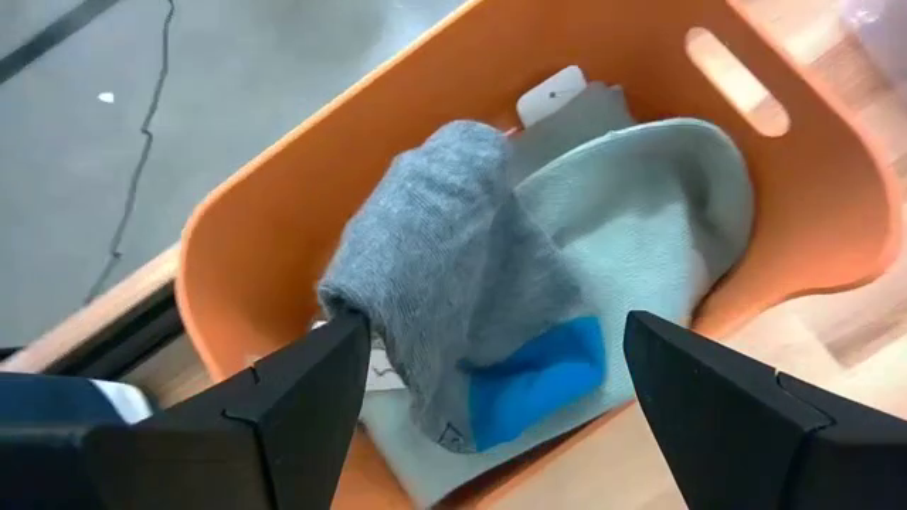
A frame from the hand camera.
Input: If the orange bin seen at (265, 225) were nudged away from the picture's centre line, which way would it travel, left or right?
Output: left
Input: Would a gripper entering from the right border of the photo reach the orange bin seen at (265, 225) sooner than one entering from the left border?
Output: no
